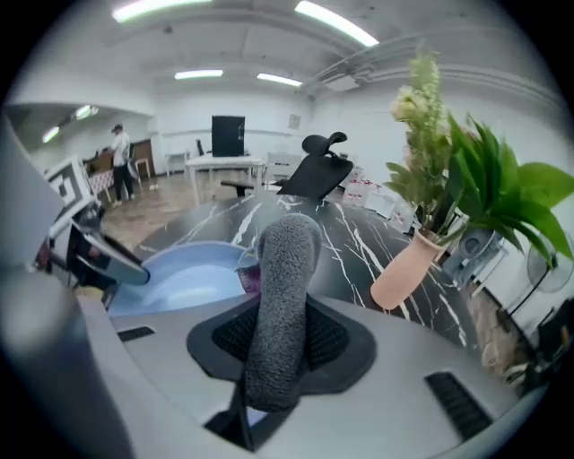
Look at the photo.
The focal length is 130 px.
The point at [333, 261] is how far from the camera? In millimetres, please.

around 265mm

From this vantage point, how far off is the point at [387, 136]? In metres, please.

around 2.087m

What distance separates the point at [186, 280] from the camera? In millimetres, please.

around 184mm

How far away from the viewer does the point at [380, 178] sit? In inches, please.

around 95.5in

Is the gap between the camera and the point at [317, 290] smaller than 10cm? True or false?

false

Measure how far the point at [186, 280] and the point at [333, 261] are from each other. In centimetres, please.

around 27.1cm

